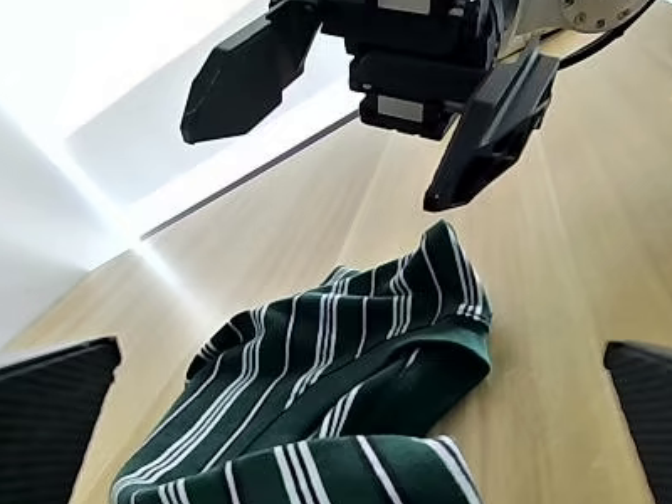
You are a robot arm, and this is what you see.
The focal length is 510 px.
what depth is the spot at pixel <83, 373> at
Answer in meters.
Roughly 0.083 meters from the viewpoint.
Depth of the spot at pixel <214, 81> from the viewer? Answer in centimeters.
It's about 18.5 centimeters away.
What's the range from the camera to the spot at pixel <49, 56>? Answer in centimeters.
Maybe 86.6 centimeters.
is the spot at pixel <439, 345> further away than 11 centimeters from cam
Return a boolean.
true
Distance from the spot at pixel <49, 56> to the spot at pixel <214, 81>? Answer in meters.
It comes to 0.838 meters.
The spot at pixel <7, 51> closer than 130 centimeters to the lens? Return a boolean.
true
